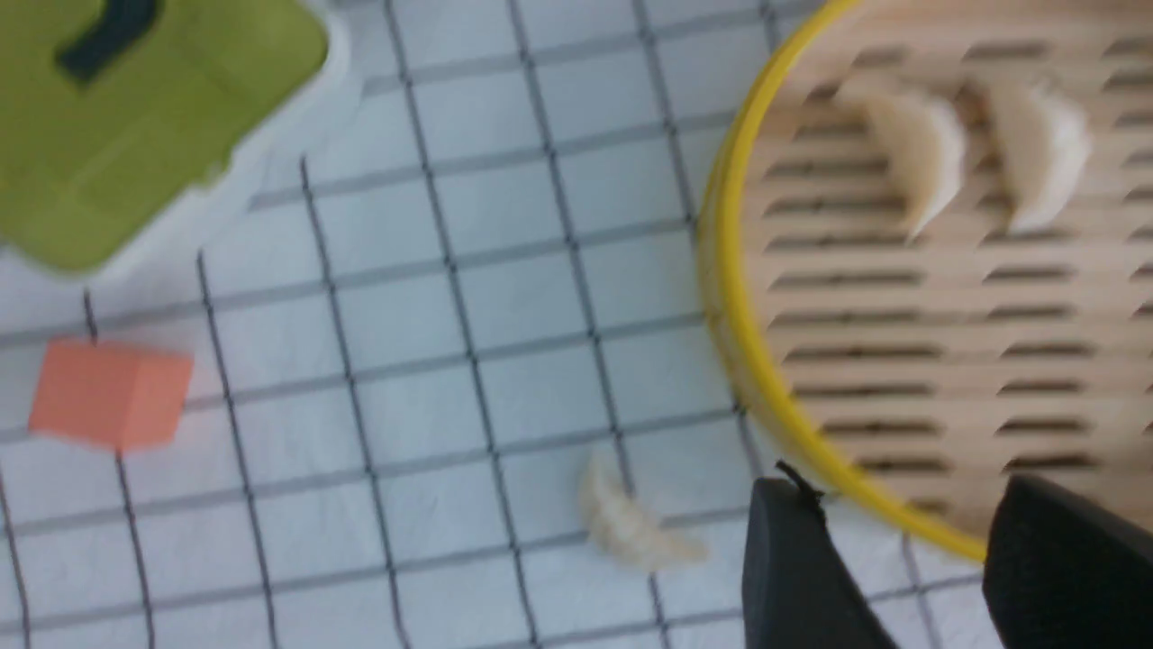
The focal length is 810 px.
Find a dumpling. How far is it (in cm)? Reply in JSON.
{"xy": [914, 123], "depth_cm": 26.6}
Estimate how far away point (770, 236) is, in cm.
27.2
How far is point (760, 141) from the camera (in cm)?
27.4
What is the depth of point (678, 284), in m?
0.306
